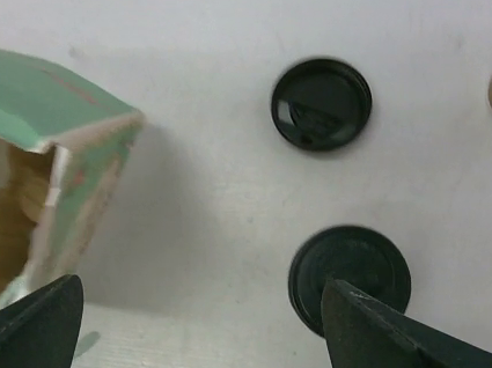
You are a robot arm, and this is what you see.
Along the camera's viewing axis, the black lid seen at x=321, y=100 is 43.1 centimetres out.
The width of the black lid seen at x=321, y=100 is 9.1 centimetres.
